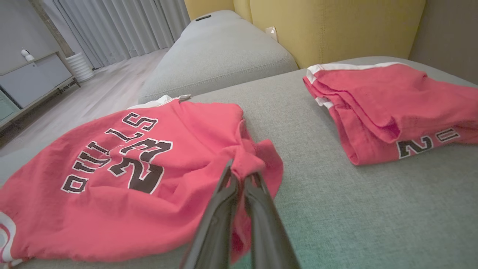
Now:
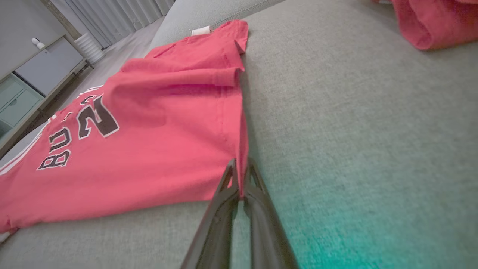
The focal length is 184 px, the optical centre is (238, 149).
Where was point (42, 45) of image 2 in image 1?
[32, 57]
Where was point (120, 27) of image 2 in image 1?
[115, 52]
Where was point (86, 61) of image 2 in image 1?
[73, 79]
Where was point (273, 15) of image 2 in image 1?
[252, 97]
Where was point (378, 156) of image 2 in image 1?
[310, 257]
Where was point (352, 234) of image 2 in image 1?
out of view
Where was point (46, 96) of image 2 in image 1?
[22, 108]
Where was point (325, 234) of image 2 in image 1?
out of view
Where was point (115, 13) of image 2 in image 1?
[113, 39]
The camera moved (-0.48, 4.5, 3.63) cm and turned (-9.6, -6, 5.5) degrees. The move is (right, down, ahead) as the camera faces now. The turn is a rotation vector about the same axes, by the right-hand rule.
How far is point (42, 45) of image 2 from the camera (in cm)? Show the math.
Match in image 1: (32, 57)
Lens distortion: too large to triangulate
Estimated depth ≈ 220.7 cm
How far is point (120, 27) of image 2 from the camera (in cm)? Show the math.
Match in image 1: (115, 52)
Lens distortion: small
Corrected for the turn = (115, 52) rotated by (9.6, 6, -5.5) degrees = (120, 29)
Disparity in y = 29 − 27 = 2 px, too small to triangulate
Estimated depth ≈ 311.3 cm
